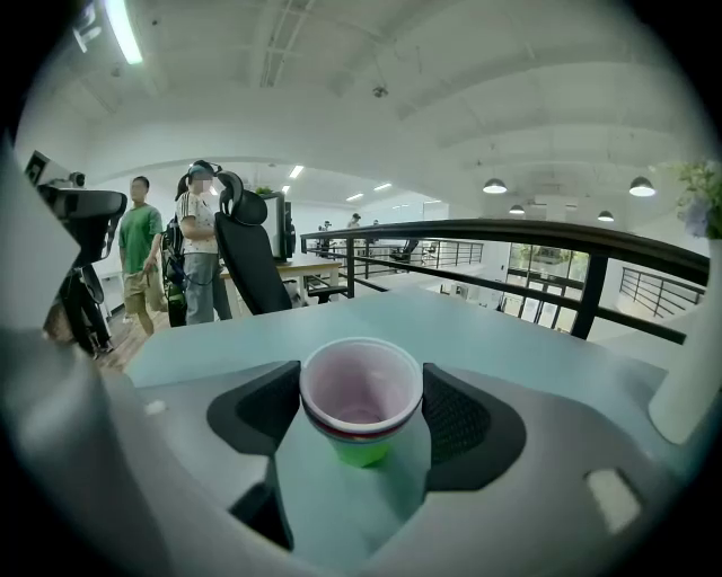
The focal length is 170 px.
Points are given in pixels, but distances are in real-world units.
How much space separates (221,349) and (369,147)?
3.873m

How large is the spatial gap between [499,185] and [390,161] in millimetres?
2338

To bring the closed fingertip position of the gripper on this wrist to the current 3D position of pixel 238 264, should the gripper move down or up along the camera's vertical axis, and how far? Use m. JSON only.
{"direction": "up", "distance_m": 0.097}

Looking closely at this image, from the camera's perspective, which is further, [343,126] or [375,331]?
[343,126]

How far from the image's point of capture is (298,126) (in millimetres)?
2065

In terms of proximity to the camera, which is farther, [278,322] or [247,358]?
[278,322]

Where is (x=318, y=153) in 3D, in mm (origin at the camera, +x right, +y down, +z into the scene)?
(-761, -2206, 2504)

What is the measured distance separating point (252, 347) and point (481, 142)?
4953mm

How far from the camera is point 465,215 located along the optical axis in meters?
5.156

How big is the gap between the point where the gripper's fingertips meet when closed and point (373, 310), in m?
0.324

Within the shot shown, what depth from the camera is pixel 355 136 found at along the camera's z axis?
8.654ft

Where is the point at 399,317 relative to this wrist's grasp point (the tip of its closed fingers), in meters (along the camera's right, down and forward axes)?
(0.094, 0.031, 0.283)

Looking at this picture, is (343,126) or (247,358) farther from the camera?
(343,126)

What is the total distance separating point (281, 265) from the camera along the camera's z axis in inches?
42.96

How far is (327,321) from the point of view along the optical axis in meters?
0.366

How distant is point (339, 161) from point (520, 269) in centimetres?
711.1

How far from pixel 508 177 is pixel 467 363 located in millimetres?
5756

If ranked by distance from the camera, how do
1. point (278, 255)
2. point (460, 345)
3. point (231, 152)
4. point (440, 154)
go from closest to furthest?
1. point (460, 345)
2. point (278, 255)
3. point (231, 152)
4. point (440, 154)

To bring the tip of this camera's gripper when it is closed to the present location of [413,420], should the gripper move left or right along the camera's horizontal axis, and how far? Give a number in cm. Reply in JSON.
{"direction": "right", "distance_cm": 5.8}

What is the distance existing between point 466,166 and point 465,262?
3.235 meters

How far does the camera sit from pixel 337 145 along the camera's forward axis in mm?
2596

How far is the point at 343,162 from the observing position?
284.6 centimetres

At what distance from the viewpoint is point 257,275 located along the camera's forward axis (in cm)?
50.0

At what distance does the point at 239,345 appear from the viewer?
0.256m

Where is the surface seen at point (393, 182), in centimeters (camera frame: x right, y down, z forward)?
(71.8, -236.4, 369.7)

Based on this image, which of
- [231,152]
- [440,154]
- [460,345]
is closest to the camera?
[460,345]

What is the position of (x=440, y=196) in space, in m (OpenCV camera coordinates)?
(2.244, -2.457, 4.408)
